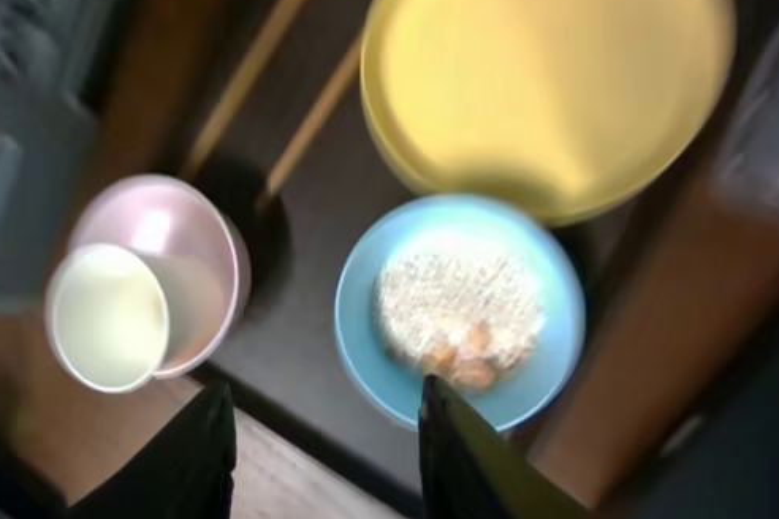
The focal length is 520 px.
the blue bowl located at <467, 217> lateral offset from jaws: 76 mm to the right
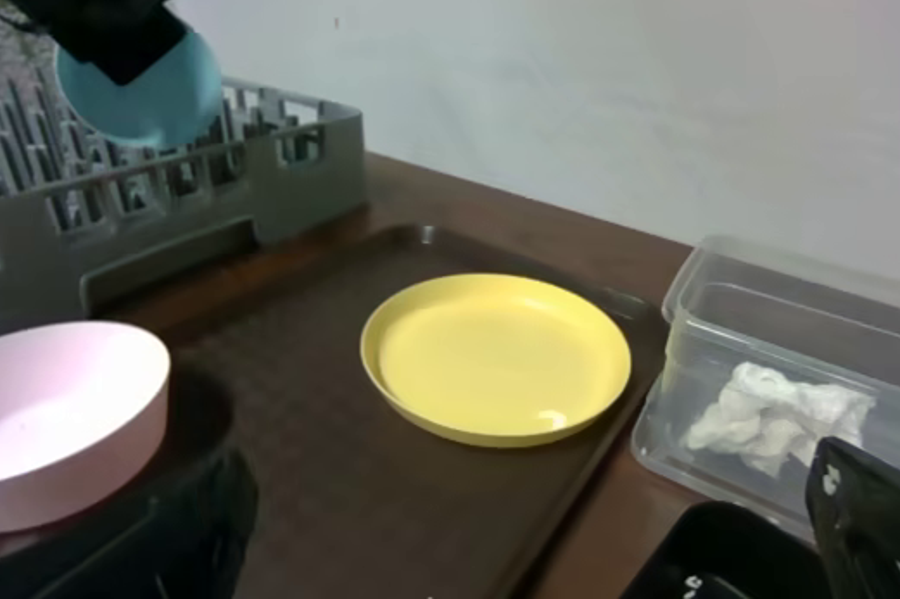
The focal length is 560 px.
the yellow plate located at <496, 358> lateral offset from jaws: 18 mm to the left
